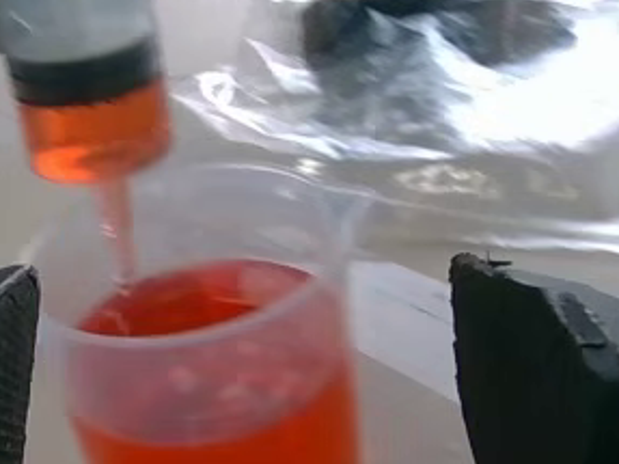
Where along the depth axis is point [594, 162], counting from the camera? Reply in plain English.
In camera coordinates, point [594, 162] has a depth of 40.2 cm.
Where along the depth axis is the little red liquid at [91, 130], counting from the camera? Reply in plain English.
In camera coordinates, the little red liquid at [91, 130] has a depth of 19.2 cm.
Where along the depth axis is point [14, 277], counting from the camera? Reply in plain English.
In camera coordinates, point [14, 277] has a depth of 9.0 cm.
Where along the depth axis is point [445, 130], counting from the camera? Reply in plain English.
In camera coordinates, point [445, 130] has a depth of 43.1 cm.
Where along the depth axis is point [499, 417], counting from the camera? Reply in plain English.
In camera coordinates, point [499, 417] has a depth of 9.2 cm.
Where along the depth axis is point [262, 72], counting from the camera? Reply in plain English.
In camera coordinates, point [262, 72] has a depth of 50.7 cm.
